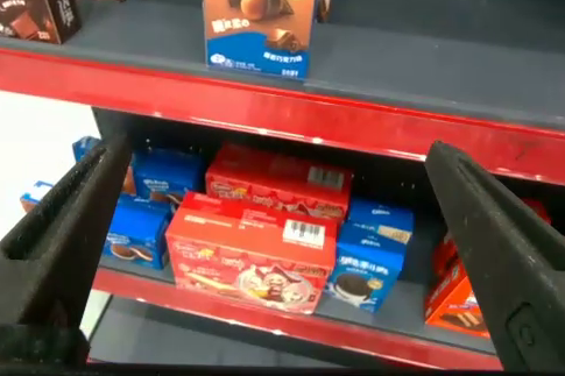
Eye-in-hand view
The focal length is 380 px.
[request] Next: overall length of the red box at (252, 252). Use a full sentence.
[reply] Lengthwise, the red box at (252, 252) comes in at around 230 millimeters.
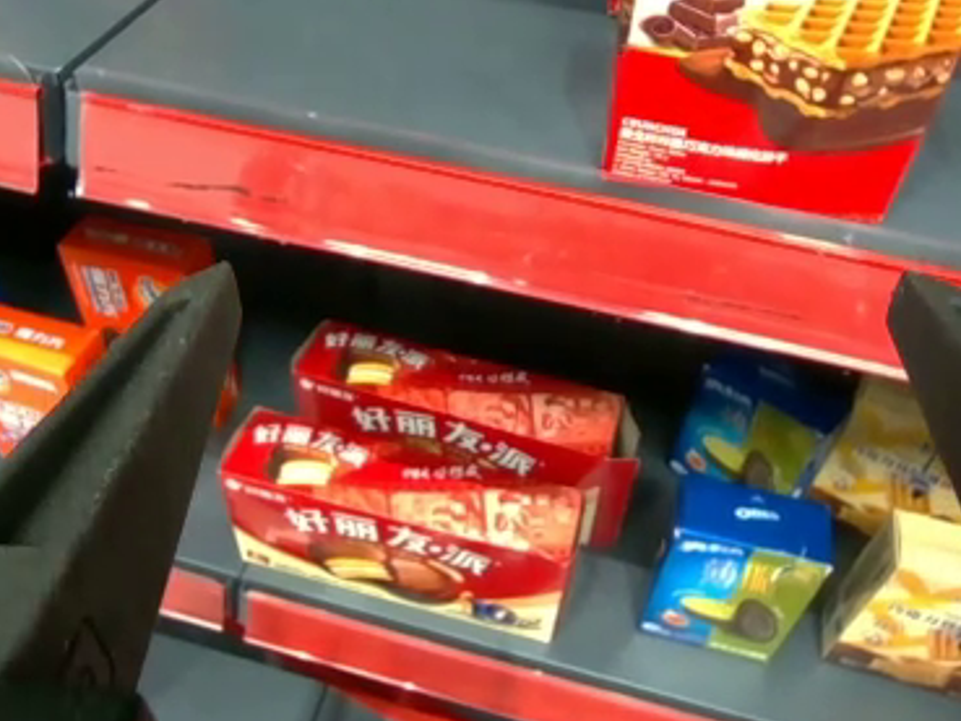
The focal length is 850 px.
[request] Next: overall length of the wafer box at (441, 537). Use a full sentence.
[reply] Lengthwise, the wafer box at (441, 537) comes in at around 229 millimeters.
